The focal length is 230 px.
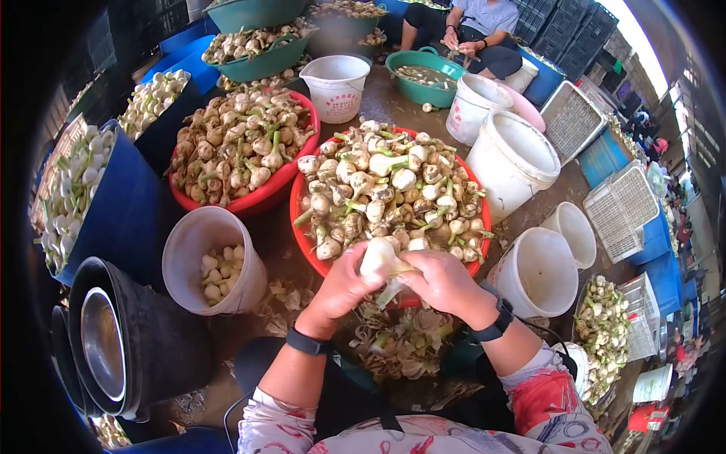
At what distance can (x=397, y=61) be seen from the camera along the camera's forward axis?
1186mm

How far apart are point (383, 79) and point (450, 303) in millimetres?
1487

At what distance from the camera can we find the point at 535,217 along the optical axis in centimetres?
100.1

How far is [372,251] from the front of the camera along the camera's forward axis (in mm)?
284

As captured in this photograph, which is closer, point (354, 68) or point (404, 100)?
point (354, 68)

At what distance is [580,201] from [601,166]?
1.602 feet

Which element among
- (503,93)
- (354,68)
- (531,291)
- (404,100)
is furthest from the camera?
(404,100)

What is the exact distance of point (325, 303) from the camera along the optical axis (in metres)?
0.270

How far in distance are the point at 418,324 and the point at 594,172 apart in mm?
1888

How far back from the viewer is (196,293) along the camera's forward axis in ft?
1.665

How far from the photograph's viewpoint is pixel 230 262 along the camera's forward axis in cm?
62.8

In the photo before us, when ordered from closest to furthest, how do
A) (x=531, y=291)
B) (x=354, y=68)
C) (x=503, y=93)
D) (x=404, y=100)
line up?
(x=531, y=291) → (x=354, y=68) → (x=503, y=93) → (x=404, y=100)

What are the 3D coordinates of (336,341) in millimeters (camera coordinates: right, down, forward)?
(-130, 314, 596)

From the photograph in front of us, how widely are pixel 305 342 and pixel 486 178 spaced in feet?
2.307

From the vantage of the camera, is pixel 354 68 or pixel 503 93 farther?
pixel 503 93

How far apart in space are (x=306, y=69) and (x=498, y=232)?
1077 mm

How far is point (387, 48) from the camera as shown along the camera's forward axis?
1.556m

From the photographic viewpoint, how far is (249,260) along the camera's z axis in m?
0.460

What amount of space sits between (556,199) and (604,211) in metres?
0.432

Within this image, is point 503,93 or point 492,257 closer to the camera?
point 492,257

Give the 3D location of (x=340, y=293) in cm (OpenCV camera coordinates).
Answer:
(-5.0, 7.6, 27.0)

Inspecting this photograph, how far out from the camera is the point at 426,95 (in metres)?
1.112

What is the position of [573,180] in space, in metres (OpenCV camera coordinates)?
(1.432, -0.368, 1.291)
